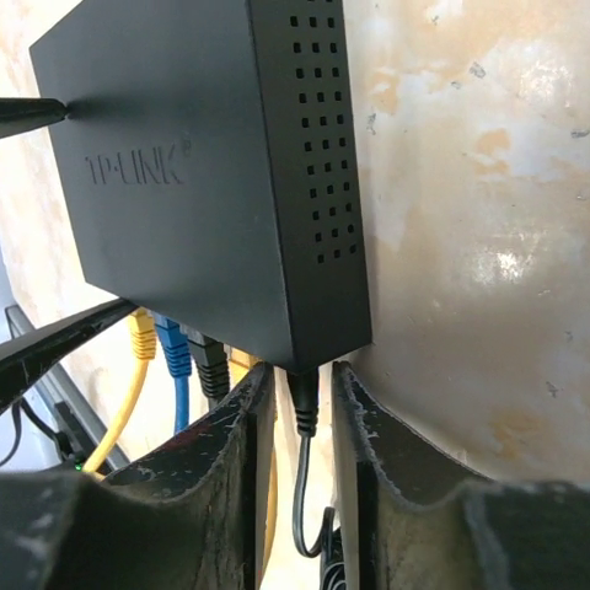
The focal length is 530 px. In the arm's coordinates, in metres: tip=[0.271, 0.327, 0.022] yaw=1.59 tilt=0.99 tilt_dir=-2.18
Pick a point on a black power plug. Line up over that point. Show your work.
Black power plug: pixel (302, 403)
Going straight down, the gripper lands at: (331, 361)
Offset right in the image ≈ 0.008 m, after correcting for the viewing angle (in raw pixels, the point is left of the landing spot)
Offset up in the image ≈ -0.004 m
Image right, in the arm's axes = (cos(yaw), sin(yaw)) = (cos(1.59), sin(1.59)) = (-0.019, 1.000)
Image up, in the arm's axes = (-sin(yaw), cos(yaw)) = (-1.000, -0.019)
Move = offset right × image right + offset up × image up = 0.008 × (-0.019, 1.000) + (-0.004) × (-1.000, -0.019) = (0.004, 0.008) m
Target = tip + move = (0.271, 0.327) + (0.004, 0.008) = (0.275, 0.335) m
Length of the move = √(0.004² + 0.008²) = 0.009 m
Lined up before moving (within 0.02 m)? 0.009 < 0.02, so yes
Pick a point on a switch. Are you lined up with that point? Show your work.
Switch: pixel (189, 184)
Going straight down, the gripper lands at: (331, 361)
Offset right in the image ≈ -0.025 m
Offset up in the image ≈ 0.050 m
Image right, in the arm's axes = (cos(yaw), sin(yaw)) = (cos(1.59), sin(1.59)) = (-0.019, 1.000)
Image up, in the arm's axes = (-sin(yaw), cos(yaw)) = (-1.000, -0.019)
Move = offset right × image right + offset up × image up = -0.025 × (-0.019, 1.000) + 0.050 × (-1.000, -0.019) = (-0.050, -0.026) m
Target = tip + move = (0.271, 0.327) + (-0.050, -0.026) = (0.221, 0.301) m
Length of the move = √((-0.050)² + (-0.026)²) = 0.056 m
Lined up (within 0.02 m)? 0.056 ≥ 0.02, so no
